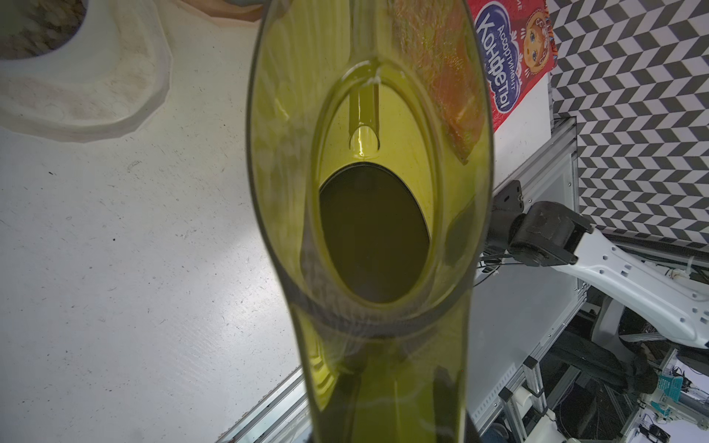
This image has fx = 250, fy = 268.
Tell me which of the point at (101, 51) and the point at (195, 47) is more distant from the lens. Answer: point at (195, 47)
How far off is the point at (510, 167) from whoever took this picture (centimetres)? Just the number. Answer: 46.9
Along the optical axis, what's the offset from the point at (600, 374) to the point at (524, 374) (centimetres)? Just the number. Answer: -45.4
